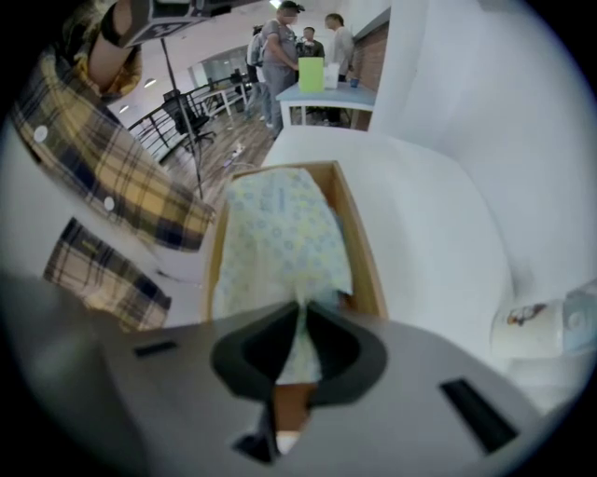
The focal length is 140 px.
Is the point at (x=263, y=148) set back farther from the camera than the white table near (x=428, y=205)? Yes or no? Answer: Yes
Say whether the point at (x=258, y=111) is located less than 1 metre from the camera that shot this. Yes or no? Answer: No
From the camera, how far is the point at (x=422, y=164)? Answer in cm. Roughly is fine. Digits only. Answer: 27
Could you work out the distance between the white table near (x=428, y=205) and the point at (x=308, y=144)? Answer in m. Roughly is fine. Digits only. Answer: 0.29
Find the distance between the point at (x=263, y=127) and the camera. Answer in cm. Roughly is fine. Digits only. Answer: 235
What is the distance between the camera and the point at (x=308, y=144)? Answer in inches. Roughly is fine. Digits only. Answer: 12
